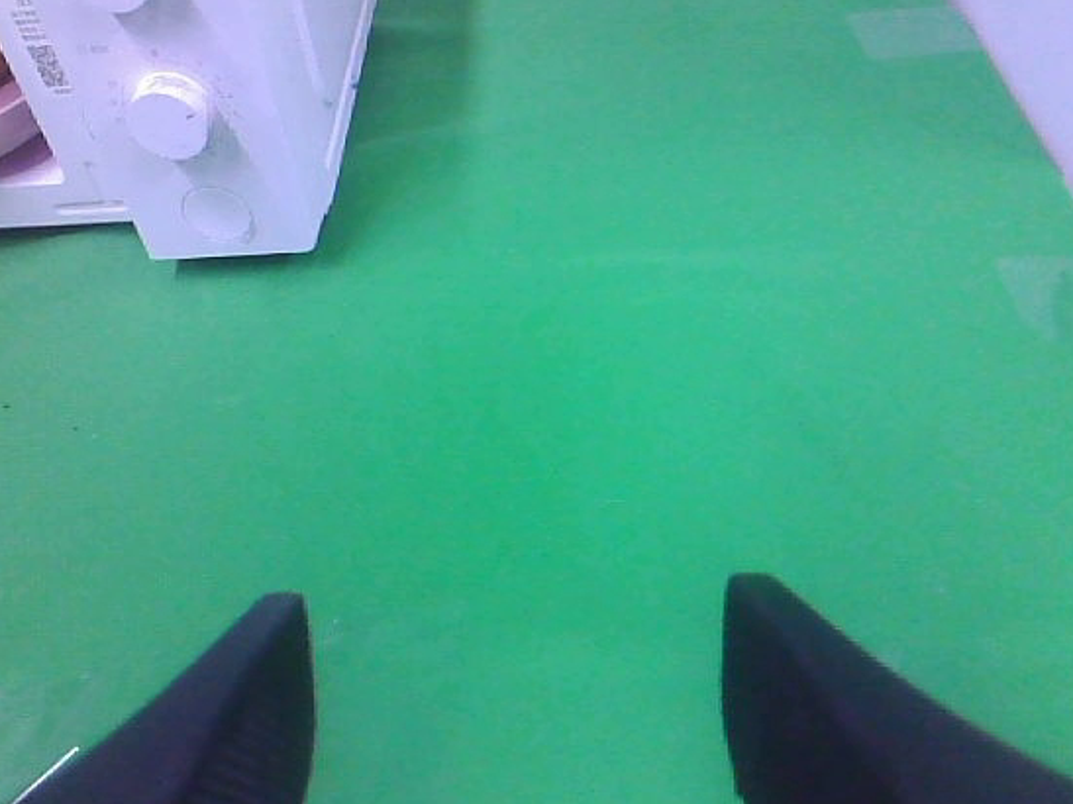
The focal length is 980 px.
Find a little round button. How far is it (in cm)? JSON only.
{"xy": [167, 112], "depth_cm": 44.1}
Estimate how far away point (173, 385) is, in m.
0.490
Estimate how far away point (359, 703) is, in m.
0.378
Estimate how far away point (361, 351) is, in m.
0.498
